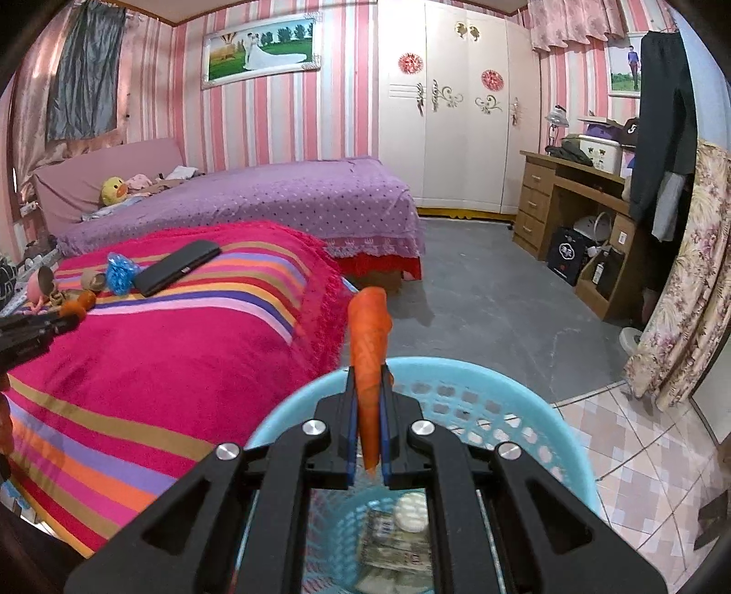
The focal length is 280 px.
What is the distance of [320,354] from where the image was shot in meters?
0.399

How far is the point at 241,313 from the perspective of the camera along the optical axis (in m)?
0.292

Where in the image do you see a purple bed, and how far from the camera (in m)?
(274, 196), 1.004 m

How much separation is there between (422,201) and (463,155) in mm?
578

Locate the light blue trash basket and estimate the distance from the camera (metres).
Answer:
(526,411), 0.197 metres

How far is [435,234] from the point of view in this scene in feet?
6.729

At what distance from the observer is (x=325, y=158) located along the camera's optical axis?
2.658 meters

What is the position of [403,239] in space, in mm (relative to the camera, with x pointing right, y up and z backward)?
(140, 230, -1052)

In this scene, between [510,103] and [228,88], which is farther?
[228,88]

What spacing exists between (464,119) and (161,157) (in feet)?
9.743

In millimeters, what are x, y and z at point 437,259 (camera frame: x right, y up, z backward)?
(430, 242, -1645)

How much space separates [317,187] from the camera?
1032mm

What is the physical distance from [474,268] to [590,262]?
731mm

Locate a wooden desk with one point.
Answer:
(570, 205)

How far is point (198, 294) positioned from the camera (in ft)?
1.013

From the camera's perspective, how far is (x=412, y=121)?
1978 mm

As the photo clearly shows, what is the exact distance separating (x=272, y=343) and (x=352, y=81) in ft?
9.744

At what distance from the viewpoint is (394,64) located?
66.92 inches

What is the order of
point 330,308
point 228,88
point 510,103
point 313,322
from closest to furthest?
point 313,322, point 330,308, point 510,103, point 228,88

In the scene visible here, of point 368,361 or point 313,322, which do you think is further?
point 313,322

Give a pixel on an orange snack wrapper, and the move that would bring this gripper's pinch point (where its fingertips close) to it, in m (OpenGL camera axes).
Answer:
(368, 352), offset (0.000, 0.015, 0.016)
